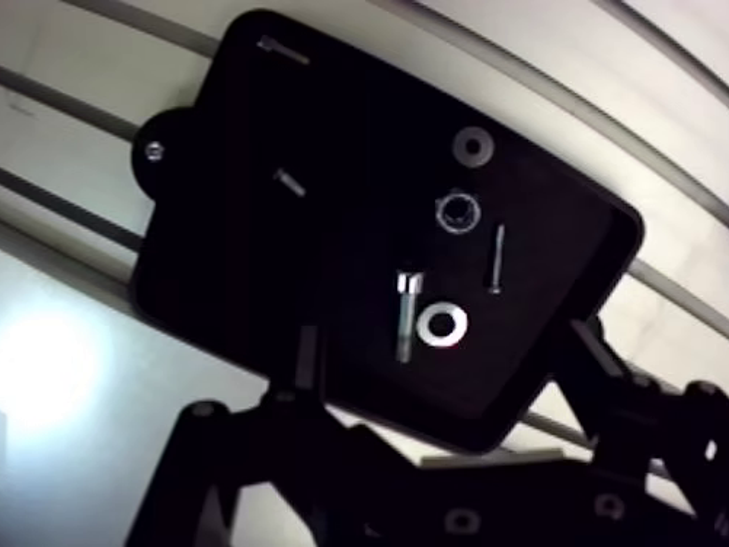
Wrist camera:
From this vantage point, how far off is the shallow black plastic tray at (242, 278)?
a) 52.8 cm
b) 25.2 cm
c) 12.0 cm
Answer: b
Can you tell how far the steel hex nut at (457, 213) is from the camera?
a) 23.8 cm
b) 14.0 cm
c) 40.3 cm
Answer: a
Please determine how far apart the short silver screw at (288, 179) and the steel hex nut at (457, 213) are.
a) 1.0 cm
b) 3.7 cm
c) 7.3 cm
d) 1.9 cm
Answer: c
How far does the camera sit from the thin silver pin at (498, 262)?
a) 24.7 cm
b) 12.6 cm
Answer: a
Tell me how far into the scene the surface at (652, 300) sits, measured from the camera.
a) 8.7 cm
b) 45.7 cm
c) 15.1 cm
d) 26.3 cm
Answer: d
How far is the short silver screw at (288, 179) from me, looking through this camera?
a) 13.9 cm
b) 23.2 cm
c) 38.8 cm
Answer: b
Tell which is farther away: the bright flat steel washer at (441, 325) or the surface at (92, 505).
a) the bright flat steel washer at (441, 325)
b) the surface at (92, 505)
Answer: b
